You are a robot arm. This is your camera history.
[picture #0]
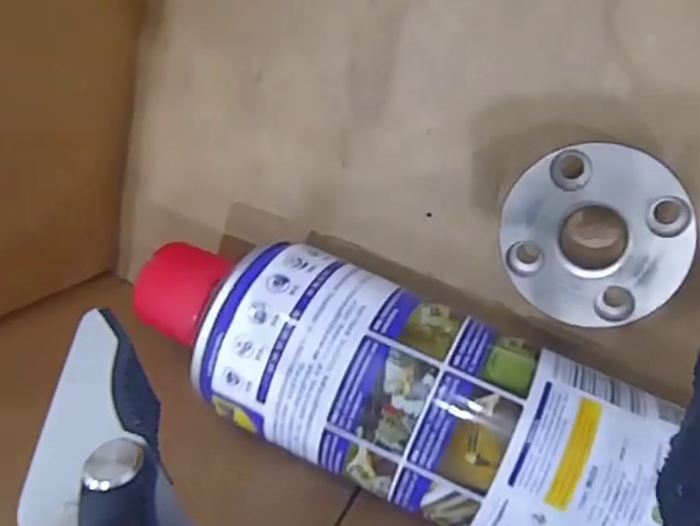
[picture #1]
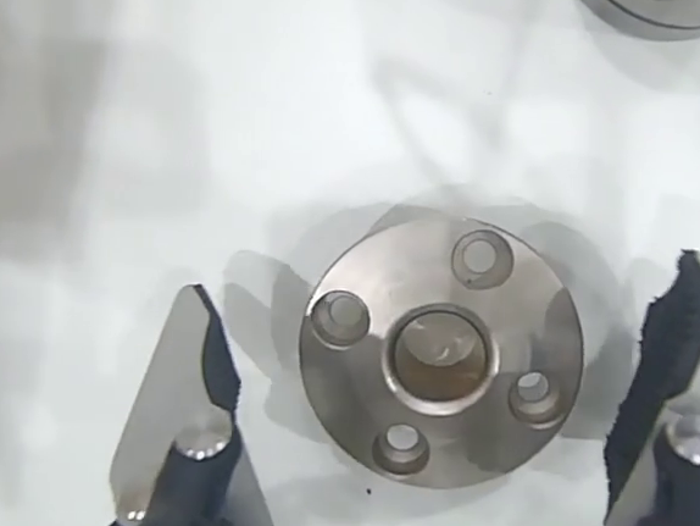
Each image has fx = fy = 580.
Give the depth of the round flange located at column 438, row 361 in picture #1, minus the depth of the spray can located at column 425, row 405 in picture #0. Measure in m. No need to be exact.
-0.05 m

